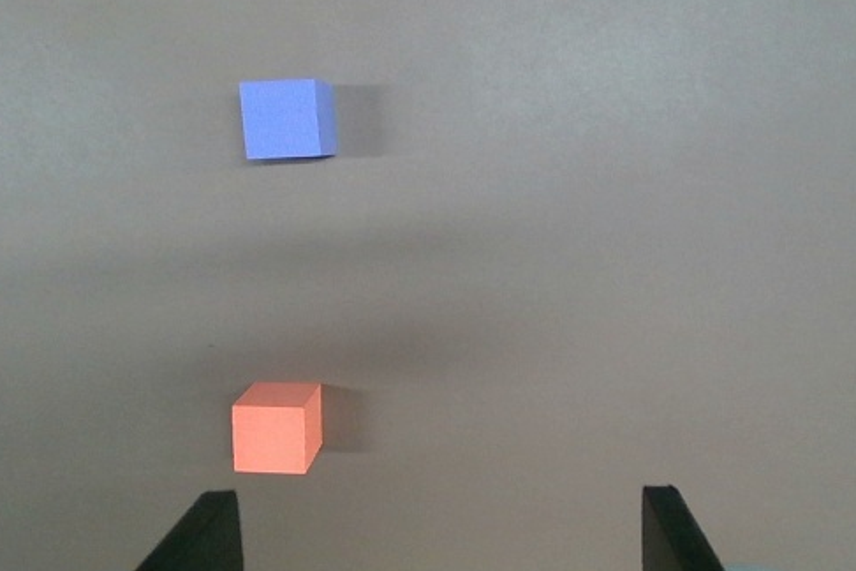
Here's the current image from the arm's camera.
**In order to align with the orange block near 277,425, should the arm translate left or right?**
left

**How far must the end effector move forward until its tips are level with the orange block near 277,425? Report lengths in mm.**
Something like 397 mm.

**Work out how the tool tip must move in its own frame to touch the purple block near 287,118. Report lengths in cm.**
Shift 14.0 cm left, 11.9 cm up and 38.3 cm forward.

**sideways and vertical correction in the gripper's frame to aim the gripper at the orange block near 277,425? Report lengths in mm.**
Aligning the claw with the orange block near 277,425 in the tool frame takes 162 mm left and 133 mm down.

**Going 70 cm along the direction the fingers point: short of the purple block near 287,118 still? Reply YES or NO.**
NO.

